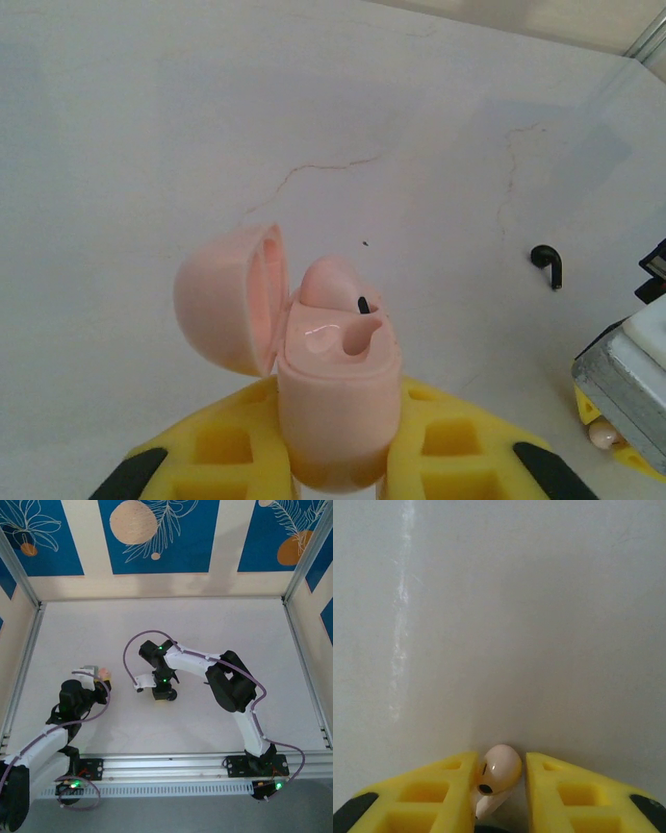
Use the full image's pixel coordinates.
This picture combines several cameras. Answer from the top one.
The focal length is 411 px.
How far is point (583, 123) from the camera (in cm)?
46.7
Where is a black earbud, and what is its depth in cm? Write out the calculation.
Pixel: (556, 264)
Edge pixels: (536, 247), (562, 278)
Span in pixels = √((562 − 536)² + (278 − 247)²) = 40 px
Actual span ≈ 2.7 cm
Depth = focal length × actual span ÷ span in pixels = 411 × 2.7 ÷ 40 = 27.7 cm
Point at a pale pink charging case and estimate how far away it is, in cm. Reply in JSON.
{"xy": [335, 391], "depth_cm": 5.8}
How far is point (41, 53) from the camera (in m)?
0.27
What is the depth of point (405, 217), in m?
0.28
